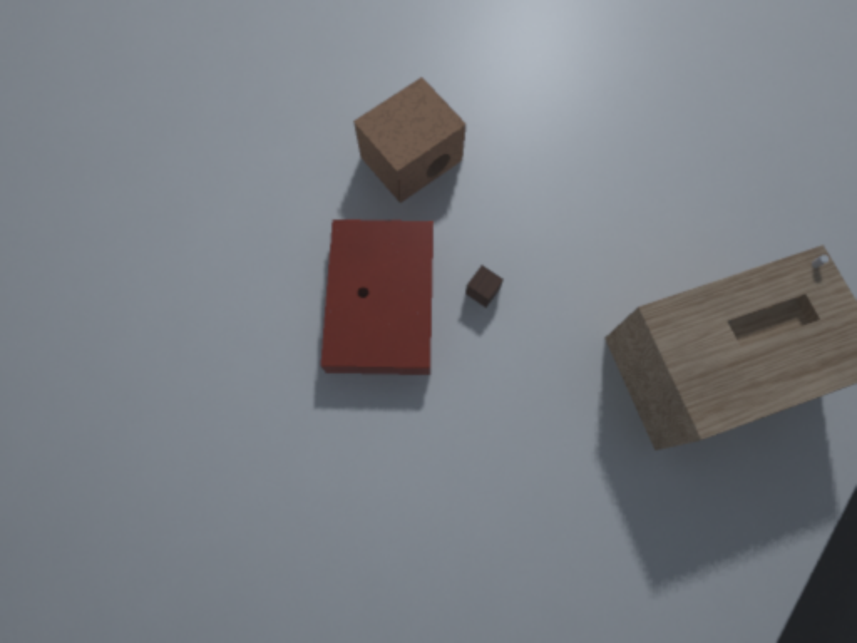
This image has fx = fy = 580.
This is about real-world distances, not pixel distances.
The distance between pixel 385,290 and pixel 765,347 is 0.26 m.
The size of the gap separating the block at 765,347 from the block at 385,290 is 0.14 m.
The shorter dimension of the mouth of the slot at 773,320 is 0.02 m.
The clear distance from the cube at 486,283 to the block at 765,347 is 0.09 m.
